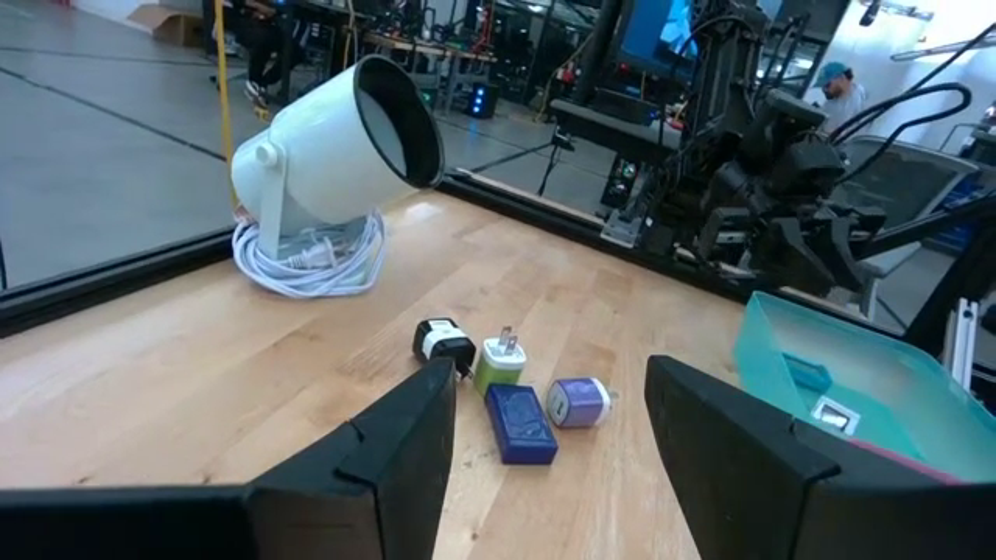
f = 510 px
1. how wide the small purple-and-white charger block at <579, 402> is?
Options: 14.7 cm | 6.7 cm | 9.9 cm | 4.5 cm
4.5 cm
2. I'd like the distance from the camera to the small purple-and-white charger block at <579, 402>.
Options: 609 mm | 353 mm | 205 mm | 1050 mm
353 mm
